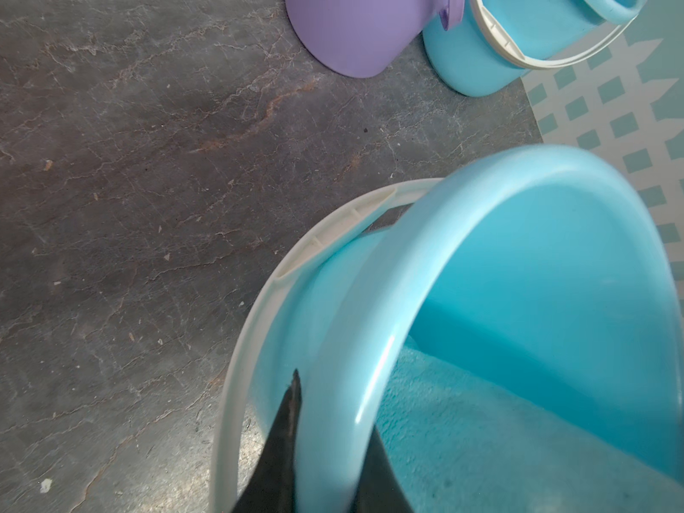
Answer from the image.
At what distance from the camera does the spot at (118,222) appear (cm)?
That's 23.1 centimetres.
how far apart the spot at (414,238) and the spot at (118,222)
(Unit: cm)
About 26.7 centimetres.
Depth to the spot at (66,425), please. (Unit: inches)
7.8 inches or so.
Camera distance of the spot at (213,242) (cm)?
It's about 26.4 centimetres away.
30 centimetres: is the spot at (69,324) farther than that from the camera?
no
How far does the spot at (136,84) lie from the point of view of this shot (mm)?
It's about 253 millimetres away.
